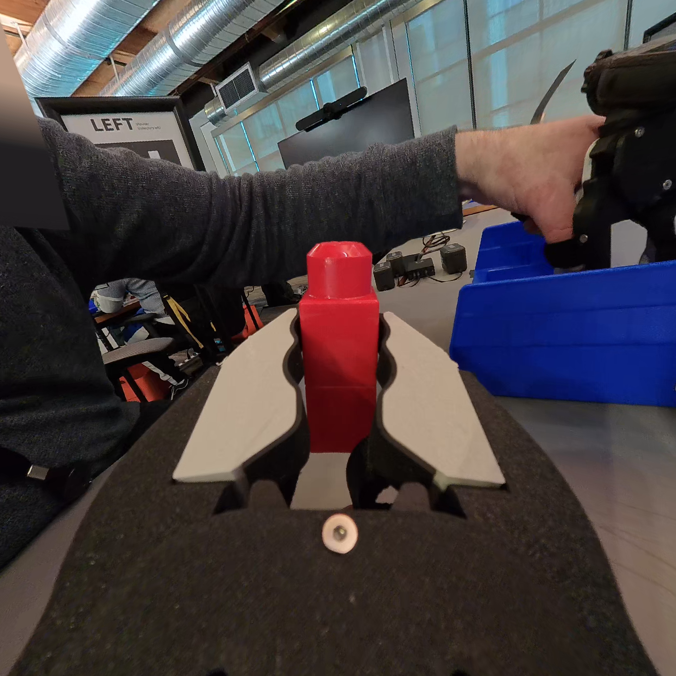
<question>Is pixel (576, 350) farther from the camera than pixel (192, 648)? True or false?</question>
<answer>true</answer>
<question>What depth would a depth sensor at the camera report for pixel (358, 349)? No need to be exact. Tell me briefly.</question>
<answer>It's about 12 cm away.</answer>
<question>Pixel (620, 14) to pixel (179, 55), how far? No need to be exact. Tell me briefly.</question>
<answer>~471 cm</answer>
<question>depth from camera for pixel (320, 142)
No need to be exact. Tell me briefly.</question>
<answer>About 345 cm from the camera.</answer>
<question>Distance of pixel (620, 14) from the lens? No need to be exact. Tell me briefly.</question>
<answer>Close to 304 cm.</answer>
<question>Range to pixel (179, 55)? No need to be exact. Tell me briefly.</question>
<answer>Looks like 294 cm.</answer>
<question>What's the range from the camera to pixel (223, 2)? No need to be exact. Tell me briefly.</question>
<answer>The camera is 256 cm from pixel (223, 2).</answer>
